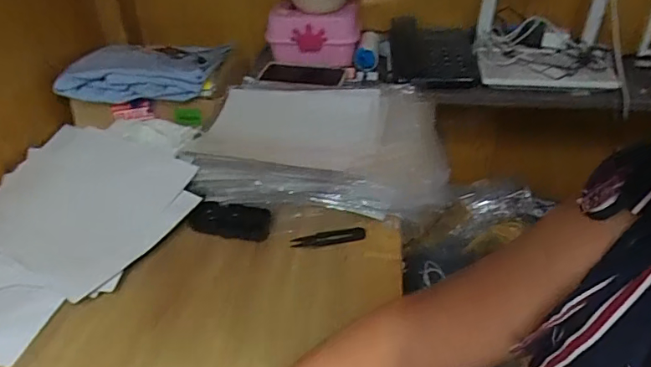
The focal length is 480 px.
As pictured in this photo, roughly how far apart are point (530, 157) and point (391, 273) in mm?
605

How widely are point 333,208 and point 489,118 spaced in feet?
1.67

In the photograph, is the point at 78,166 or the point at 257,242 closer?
the point at 257,242

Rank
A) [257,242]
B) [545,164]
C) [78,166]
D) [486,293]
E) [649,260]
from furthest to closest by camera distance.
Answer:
[545,164] → [78,166] → [257,242] → [486,293] → [649,260]

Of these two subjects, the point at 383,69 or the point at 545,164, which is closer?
the point at 383,69

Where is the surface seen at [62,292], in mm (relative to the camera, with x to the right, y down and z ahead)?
(-306, 126, 561)

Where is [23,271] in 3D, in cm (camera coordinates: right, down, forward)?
(-36.5, 10.6, 58.3)

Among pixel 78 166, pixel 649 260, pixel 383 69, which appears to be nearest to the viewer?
pixel 649 260

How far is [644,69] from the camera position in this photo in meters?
0.91

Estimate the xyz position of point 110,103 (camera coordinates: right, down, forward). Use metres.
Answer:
(-0.380, -0.141, 0.851)

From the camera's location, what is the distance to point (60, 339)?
513 millimetres

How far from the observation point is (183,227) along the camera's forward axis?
0.65m

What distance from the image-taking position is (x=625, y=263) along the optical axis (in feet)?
0.72

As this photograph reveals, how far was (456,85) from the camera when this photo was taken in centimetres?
82.7

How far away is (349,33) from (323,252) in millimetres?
466

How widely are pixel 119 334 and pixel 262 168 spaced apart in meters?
0.28

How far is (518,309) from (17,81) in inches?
33.36

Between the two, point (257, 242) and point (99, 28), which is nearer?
point (257, 242)

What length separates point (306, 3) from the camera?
88.5cm

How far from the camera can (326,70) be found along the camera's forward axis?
0.92 meters

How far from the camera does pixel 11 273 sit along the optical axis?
22.88 inches

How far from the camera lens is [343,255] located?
62.6 centimetres

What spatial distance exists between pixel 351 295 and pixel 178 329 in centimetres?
20.4
